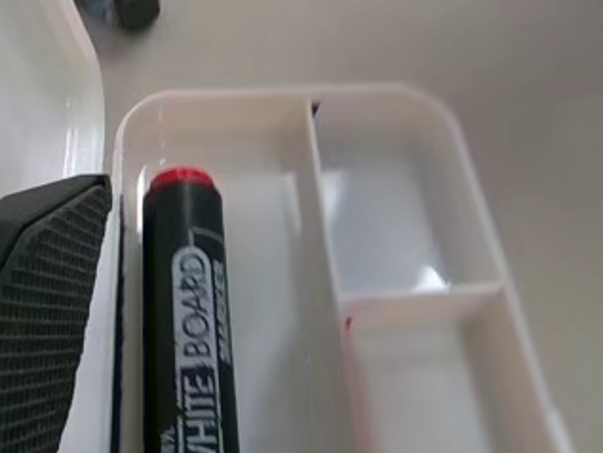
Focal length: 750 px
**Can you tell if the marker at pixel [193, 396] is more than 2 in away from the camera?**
yes

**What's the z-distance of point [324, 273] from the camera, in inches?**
7.1 in

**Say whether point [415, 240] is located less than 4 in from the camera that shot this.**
no

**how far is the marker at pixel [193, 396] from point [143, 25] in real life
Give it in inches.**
5.7 in

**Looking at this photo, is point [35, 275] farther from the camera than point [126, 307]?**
no

